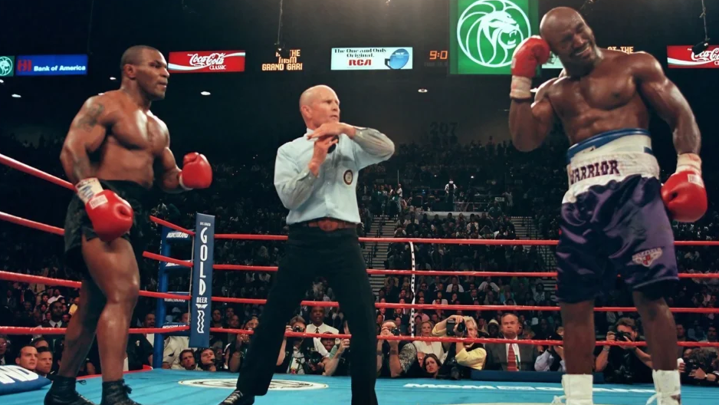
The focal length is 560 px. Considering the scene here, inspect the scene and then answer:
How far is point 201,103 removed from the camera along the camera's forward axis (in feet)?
44.7

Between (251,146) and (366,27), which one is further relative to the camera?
(251,146)

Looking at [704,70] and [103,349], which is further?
[704,70]

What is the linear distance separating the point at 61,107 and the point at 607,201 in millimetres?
14615

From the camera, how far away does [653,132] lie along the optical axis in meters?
12.8

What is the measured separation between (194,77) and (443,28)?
5.44m

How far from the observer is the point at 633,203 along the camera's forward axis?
1670 mm

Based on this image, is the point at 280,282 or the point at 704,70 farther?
the point at 704,70

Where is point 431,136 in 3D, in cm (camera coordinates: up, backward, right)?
(161, -1349, 176)

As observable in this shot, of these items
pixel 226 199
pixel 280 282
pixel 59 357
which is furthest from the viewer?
pixel 226 199

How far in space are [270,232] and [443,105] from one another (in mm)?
5521

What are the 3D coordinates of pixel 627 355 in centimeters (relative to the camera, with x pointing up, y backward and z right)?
(-109, -392, 190)

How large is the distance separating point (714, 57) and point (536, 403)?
33.2 ft

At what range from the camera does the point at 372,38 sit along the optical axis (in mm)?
11025

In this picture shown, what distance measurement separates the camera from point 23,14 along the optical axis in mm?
11654

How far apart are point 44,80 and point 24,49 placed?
0.86 m

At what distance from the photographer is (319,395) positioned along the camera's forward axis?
265 centimetres

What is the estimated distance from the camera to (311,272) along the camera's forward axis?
208 cm

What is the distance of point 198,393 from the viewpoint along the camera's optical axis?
2.66 meters

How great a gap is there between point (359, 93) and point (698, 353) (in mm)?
10125

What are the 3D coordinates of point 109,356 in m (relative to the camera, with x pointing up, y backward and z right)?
(-0.49, -1.78, -0.79)

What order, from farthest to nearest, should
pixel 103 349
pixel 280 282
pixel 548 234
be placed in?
pixel 548 234, pixel 280 282, pixel 103 349

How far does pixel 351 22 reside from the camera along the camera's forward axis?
1112 cm
